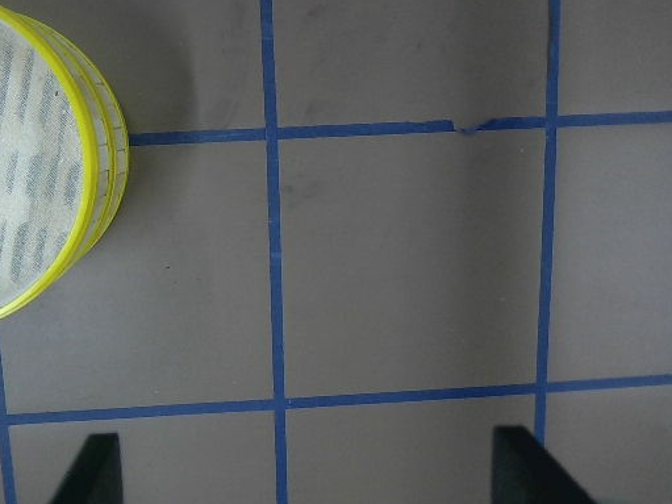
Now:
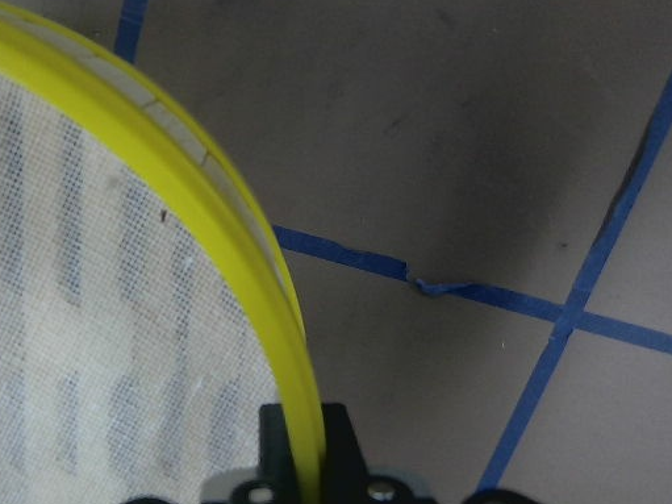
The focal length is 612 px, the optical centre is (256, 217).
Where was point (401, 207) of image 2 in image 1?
[437, 90]
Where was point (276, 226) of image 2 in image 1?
[374, 123]
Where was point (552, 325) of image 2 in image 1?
[544, 129]
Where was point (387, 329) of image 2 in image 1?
[454, 163]
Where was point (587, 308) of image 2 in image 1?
[559, 113]
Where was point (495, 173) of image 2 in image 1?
[479, 54]
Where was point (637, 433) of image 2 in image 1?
[619, 179]
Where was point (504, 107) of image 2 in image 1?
[471, 18]
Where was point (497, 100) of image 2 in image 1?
[466, 16]
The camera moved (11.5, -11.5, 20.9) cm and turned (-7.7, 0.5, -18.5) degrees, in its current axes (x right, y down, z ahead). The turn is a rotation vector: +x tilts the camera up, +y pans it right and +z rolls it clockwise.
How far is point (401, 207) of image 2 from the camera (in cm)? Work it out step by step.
In image 1: (437, 90)
Lens distortion: small
Corrected for the turn = (437, 90) rotated by (7.7, -0.5, 18.5) degrees = (482, 69)
Parallax in y = 69 - 207 = -138 px
Pixels from centre = 69 - 217 = -148 px
Depth = (focal length × move down - pixels from centre × move ahead) / parallax = (612 × (-11.5) - (-148) × 20.9) / (-138) = (-7038 - (-3093.2)) / (-138) = -3944.8 / (-138) = 28.6 cm
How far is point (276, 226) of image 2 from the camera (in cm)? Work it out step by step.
In image 1: (374, 123)
Lens distortion: small
Corrected for the turn = (374, 123) rotated by (7.7, -0.5, 18.5) degrees = (409, 81)
Parallax in y = 81 - 226 = -145 px
Pixels from centre = 81 - 217 = -136 px
Depth = (focal length × move down - pixels from centre × move ahead) / parallax = (612 × (-11.5) - (-136) × 20.9) / (-145) = (-7038 - (-2842.4)) / (-145) = -4195.6 / (-145) = 28.9 cm
